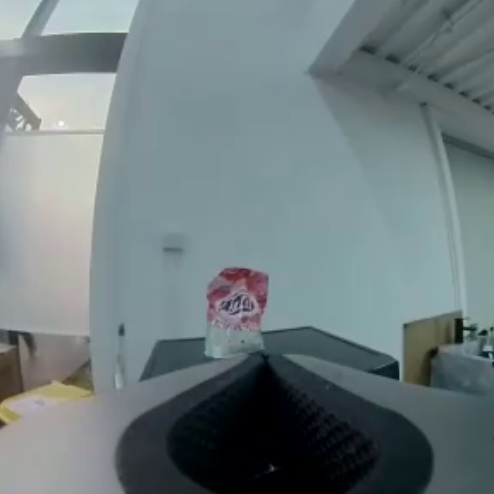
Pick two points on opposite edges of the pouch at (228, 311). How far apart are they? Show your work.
Real size ≈ 19.1 cm
Endpoints: (206, 311), (265, 313)
Size in pixels = √((265 - 206)² + (313 - 311)²) = 59 px
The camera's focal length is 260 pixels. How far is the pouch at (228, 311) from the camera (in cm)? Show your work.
Depth = focal length · real size / size in pixels = 260 · 19.1 / 59 = 84.2 cm
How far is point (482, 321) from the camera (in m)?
2.006
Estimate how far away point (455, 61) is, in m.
1.743
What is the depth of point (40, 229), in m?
1.334
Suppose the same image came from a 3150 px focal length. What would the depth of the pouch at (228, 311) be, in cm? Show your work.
Depth = focal length · real size / size in pixels = 3150 · 19.1 / 59 = 1019.7 cm
